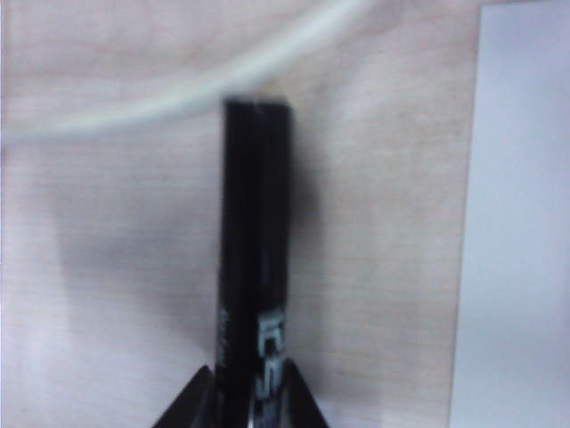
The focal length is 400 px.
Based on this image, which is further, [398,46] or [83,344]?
[83,344]

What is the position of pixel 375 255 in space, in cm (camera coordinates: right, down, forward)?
(1.9, 1.0, 9.1)

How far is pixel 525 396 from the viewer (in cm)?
8.5

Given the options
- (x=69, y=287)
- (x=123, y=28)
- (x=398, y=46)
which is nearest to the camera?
(x=398, y=46)

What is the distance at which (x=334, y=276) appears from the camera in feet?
0.311

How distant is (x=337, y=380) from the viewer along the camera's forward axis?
9.9cm

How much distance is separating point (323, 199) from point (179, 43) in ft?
0.167

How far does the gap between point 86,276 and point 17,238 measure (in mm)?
28

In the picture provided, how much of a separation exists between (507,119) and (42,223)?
126 millimetres

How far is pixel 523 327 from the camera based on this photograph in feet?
0.273

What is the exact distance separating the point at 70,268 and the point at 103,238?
1.7 cm

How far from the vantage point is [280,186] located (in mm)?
83

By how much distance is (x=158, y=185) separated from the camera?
0.350ft

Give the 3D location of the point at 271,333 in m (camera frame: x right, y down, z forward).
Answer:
(-0.004, 0.025, 0.085)

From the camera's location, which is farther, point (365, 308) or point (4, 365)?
point (4, 365)

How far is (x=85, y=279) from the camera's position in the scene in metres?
0.121

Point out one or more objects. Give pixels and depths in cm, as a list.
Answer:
- barrel (252, 396): 8.6 cm

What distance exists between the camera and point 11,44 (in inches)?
4.52
